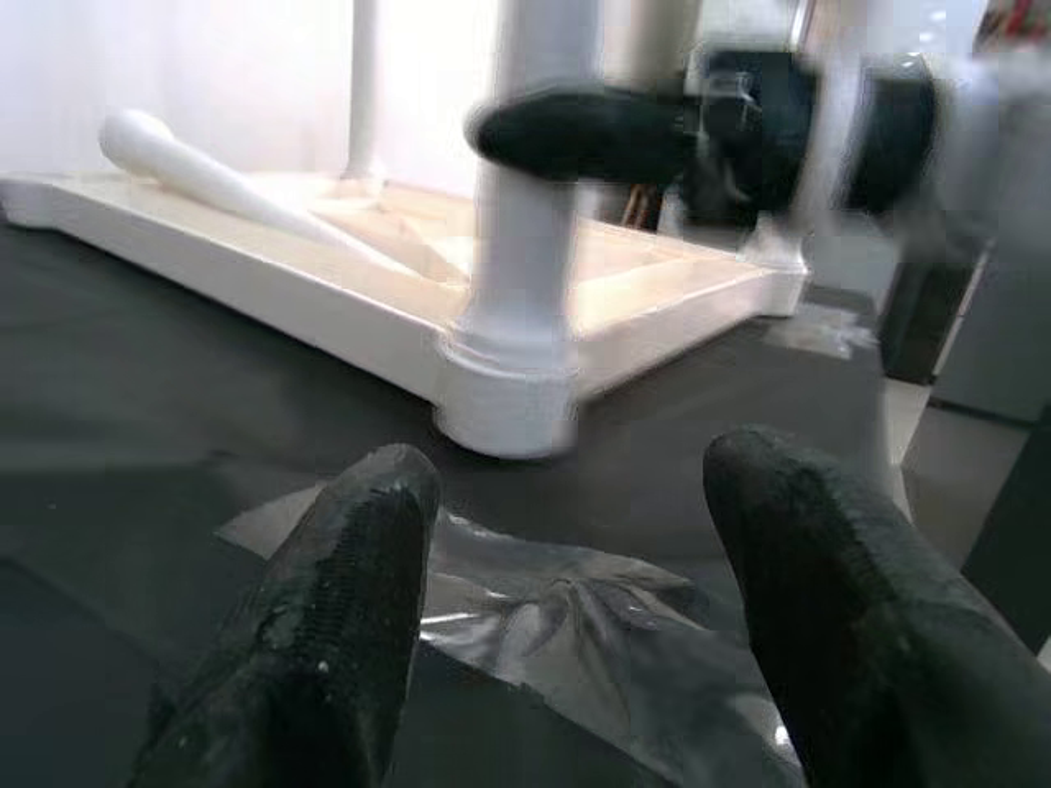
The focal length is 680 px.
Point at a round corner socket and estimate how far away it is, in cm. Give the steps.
Location: (509, 414)
Edge pixels: (438, 387), (575, 423)
Span in the image = √((575 - 438)² + (423 - 387)²) = 142 px
True span ≈ 5.7 cm
Distance from the camera = focal length · true span / span in the image = 680 · 5.7 / 142 = 27.3 cm
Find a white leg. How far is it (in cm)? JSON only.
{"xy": [509, 376], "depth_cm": 24.8}
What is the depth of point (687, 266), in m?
0.474
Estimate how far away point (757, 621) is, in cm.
8.2
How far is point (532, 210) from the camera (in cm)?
23.0
